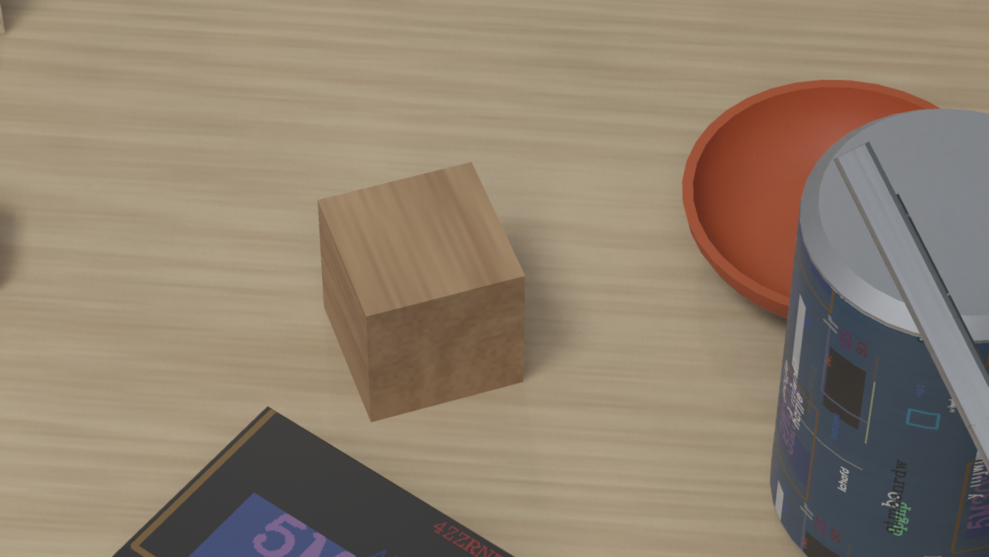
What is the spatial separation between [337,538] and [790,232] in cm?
17.5

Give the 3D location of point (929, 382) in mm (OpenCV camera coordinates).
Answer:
(100, 24, 712)

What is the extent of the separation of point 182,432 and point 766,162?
184mm

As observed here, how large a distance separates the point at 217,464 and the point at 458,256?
84mm

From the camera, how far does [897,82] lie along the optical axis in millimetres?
905

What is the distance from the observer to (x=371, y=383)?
0.808 meters

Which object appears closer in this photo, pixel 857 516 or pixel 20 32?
pixel 857 516

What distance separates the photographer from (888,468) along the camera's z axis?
739 mm

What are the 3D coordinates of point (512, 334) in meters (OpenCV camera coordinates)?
(0.005, 0.015, 0.812)

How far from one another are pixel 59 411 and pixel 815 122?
0.228 meters

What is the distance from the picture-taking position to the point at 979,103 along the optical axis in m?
0.899

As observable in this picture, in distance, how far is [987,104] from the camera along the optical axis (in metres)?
0.899

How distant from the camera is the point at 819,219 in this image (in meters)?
0.719

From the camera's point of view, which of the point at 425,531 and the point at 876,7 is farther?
the point at 876,7

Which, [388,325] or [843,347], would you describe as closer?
[843,347]

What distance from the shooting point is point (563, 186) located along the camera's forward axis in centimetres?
87.6

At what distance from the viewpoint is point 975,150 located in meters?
0.734
